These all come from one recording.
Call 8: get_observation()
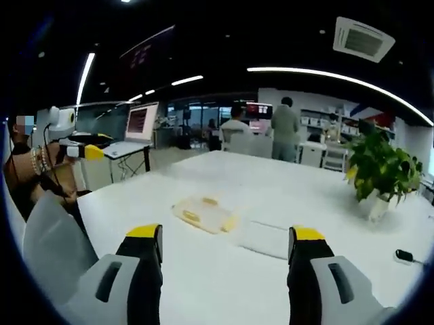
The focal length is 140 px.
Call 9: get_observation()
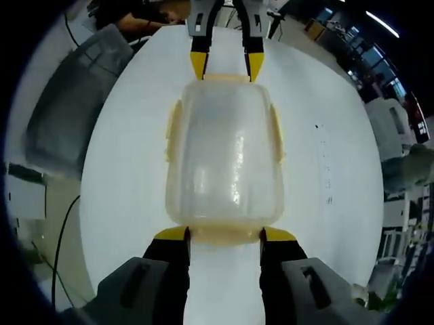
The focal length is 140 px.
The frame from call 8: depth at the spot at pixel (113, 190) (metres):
0.50
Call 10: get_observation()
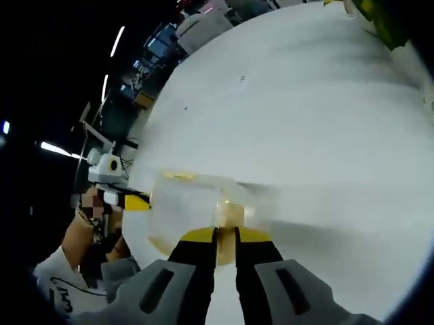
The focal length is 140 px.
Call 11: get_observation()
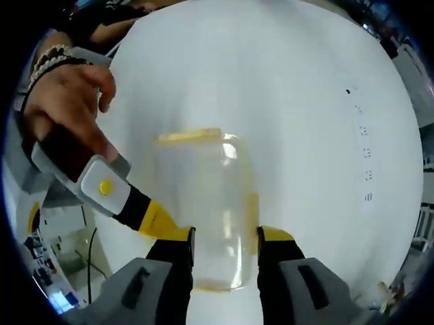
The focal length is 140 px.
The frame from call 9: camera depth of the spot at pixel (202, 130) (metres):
0.17
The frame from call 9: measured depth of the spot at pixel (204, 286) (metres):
0.20
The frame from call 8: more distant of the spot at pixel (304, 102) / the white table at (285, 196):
spot at pixel (304, 102)
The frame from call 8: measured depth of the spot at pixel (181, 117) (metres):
5.20
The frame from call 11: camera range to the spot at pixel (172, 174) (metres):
0.20
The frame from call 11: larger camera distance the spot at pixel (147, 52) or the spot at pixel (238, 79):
spot at pixel (147, 52)
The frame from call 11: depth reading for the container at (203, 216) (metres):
0.20
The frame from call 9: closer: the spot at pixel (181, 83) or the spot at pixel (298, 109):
spot at pixel (181, 83)
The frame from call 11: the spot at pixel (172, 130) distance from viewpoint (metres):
0.21
